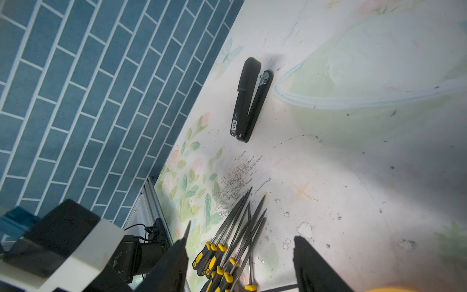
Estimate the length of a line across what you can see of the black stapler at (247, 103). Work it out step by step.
Actual size ≈ 14.2 cm
Opposite edges: (236, 137), (260, 64)
Apparent size = √((260 − 236)² + (137 − 64)²) = 77 px
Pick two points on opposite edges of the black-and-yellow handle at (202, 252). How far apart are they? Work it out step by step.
Actual size ≈ 6.1 cm
Opposite edges: (193, 268), (210, 242)
Apparent size = √((210 − 193)² + (268 − 242)²) = 31 px
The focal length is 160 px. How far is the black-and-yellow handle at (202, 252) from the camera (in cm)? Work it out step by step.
Depth = focal length × actual size ÷ apparent size = 160 × 6.1 ÷ 31 = 31.5 cm
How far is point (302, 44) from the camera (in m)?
0.318
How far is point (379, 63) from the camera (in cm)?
22.2
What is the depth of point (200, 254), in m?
0.325
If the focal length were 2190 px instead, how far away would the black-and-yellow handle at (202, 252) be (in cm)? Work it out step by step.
Depth = focal length × actual size ÷ apparent size = 2190 × 6.1 ÷ 31 = 430.9 cm
